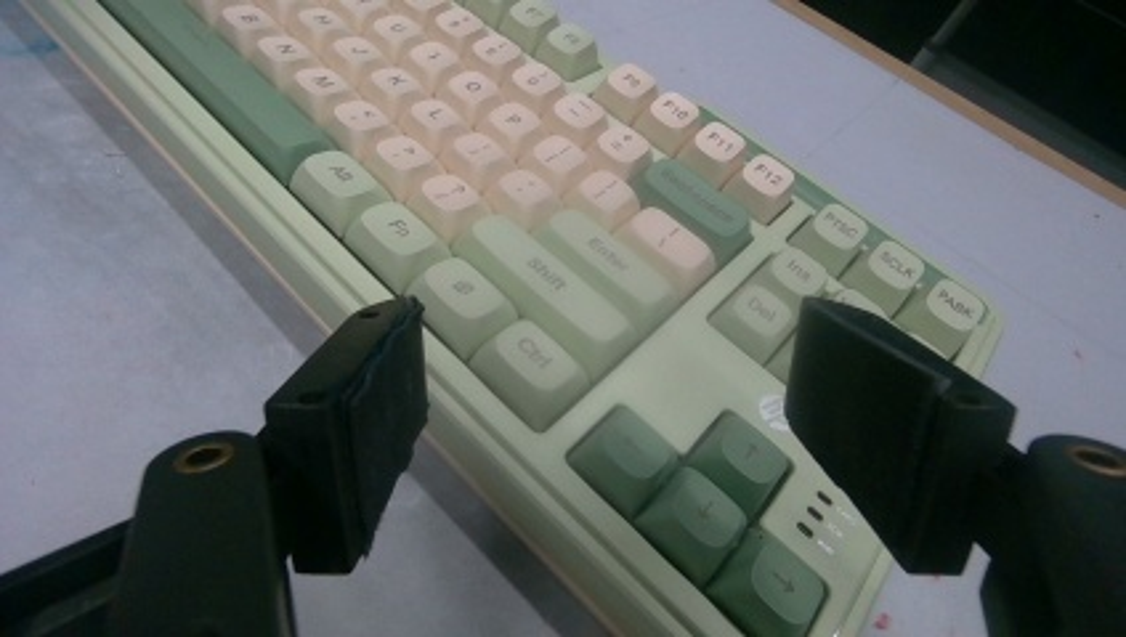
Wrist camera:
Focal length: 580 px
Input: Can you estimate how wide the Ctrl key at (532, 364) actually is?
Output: Approximately 2.2 cm.
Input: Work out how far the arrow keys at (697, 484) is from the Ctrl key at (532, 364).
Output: Approximately 4.3 cm.
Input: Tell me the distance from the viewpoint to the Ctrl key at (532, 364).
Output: Approximately 12.7 cm.
